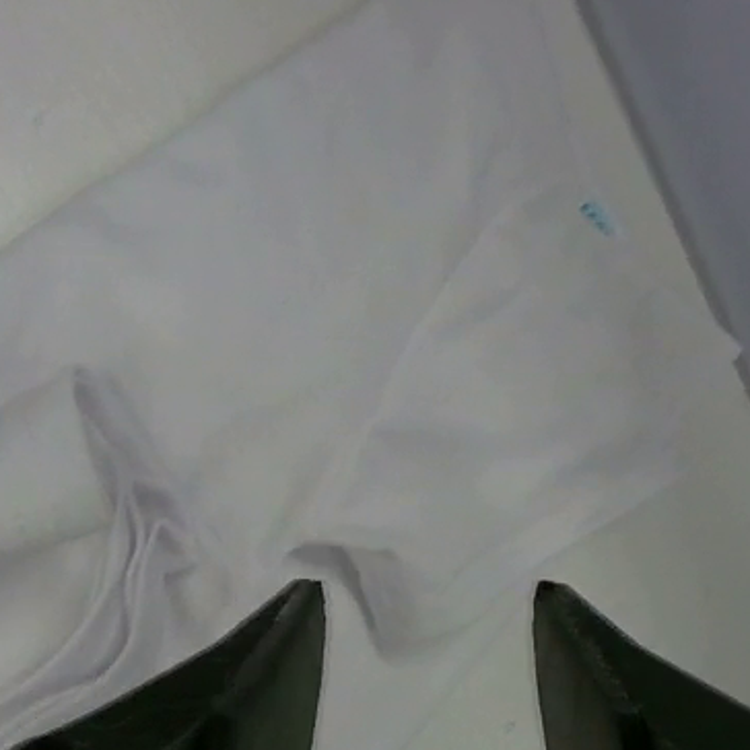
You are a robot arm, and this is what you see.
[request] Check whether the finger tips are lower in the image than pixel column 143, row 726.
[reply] no
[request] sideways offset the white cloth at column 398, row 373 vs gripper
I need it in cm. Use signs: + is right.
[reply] -1.0
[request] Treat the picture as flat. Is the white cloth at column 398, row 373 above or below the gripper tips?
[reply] above
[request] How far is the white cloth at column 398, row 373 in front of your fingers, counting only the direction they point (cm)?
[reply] 13.0
